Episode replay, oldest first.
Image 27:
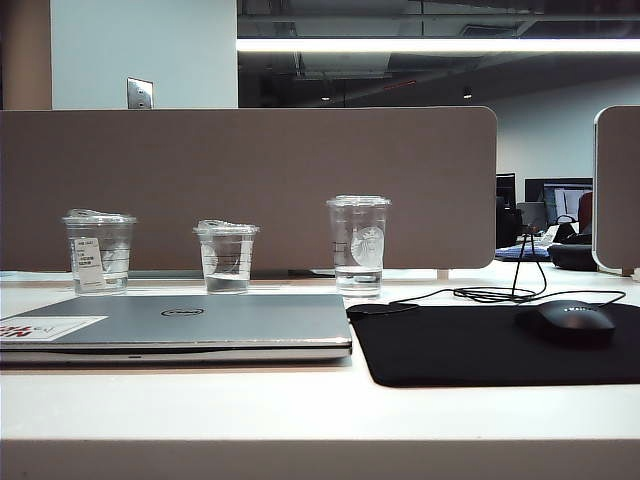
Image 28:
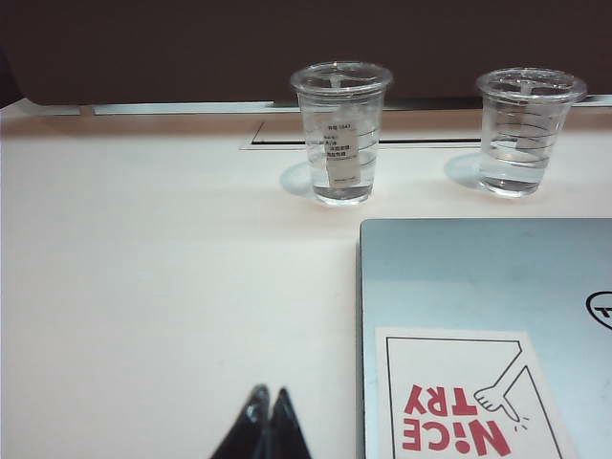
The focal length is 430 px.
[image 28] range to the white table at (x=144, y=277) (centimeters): 36.5
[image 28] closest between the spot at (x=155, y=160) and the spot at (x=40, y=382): spot at (x=40, y=382)
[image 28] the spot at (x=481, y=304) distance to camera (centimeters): 28.8
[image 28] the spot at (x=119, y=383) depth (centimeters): 27.5
